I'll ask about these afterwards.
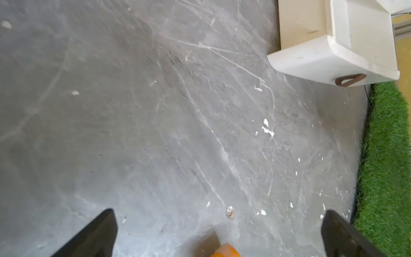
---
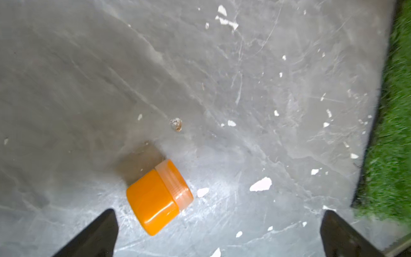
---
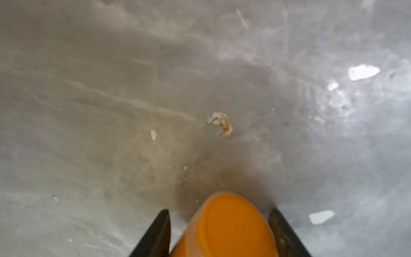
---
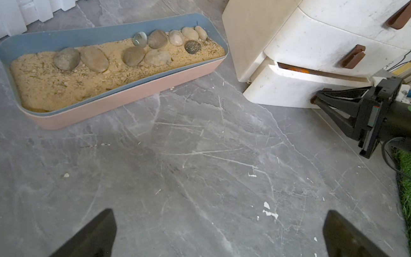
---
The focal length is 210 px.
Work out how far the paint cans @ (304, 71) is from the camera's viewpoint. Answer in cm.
33.5 cm

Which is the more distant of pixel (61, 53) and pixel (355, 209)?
pixel (355, 209)

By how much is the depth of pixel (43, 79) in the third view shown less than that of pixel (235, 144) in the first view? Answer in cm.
13.7 cm

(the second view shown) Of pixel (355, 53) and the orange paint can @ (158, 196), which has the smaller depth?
the orange paint can @ (158, 196)

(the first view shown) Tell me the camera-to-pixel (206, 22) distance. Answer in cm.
20.6 cm

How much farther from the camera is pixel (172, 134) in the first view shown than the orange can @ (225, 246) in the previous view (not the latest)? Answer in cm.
11.1 cm

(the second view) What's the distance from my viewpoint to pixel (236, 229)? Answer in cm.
20.5 cm

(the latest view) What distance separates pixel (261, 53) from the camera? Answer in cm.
30.9 cm

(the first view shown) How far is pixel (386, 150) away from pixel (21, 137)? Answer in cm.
61.1 cm

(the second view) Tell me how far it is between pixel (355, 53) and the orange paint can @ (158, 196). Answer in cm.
29.6 cm

